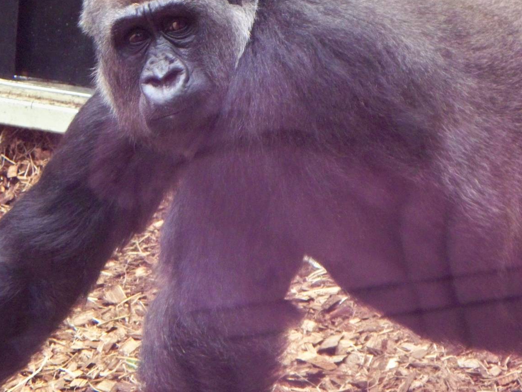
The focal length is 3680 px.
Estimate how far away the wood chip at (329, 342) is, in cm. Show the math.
Endpoints: (317, 352), (342, 335)
Physical size ≈ 4.9 cm
Size in pixels = sqrt((342 - 317)^2 + (352 - 335)^2) = 30 px
Depth = focal length * physical size / size in pixels = 3680 * 4.9 / 30 = 601.1 cm
